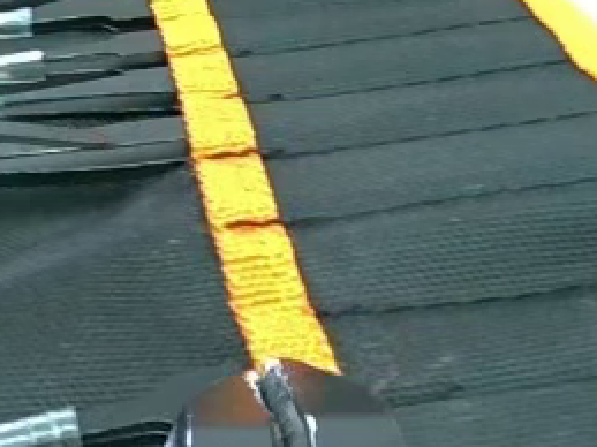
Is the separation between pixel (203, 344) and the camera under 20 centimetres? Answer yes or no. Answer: yes
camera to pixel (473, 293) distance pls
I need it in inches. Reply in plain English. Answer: Pixel (473, 293) is at a depth of 5.3 inches.
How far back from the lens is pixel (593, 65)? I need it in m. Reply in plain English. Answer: From the viewpoint of this photo, pixel (593, 65) is 0.177 metres away.
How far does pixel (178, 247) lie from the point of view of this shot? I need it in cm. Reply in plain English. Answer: Pixel (178, 247) has a depth from the camera of 13.9 centimetres.
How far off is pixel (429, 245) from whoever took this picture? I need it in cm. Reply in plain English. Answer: The distance between the lens and pixel (429, 245) is 13.9 centimetres.
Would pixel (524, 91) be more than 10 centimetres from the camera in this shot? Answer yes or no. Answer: yes
